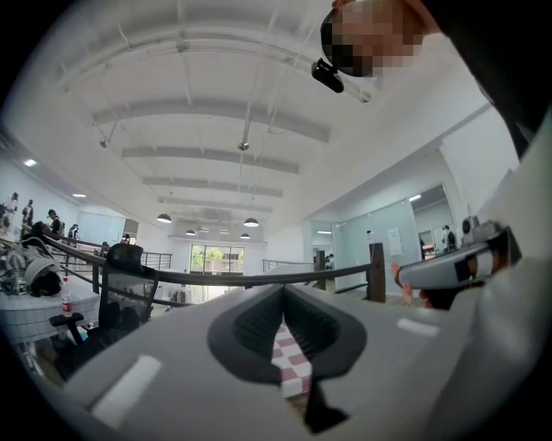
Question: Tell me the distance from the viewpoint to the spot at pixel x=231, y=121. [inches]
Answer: It's 83.6 inches away.

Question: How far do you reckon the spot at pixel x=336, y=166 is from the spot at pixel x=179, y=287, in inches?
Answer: About 313.1 inches apart.

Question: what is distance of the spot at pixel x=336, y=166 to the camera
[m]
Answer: The spot at pixel x=336, y=166 sits about 2.375 metres away.

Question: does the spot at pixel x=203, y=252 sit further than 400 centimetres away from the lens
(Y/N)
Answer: Y

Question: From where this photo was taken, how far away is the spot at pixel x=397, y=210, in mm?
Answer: Around 2663 millimetres.

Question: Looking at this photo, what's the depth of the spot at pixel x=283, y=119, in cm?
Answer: Depth: 216.1 centimetres.

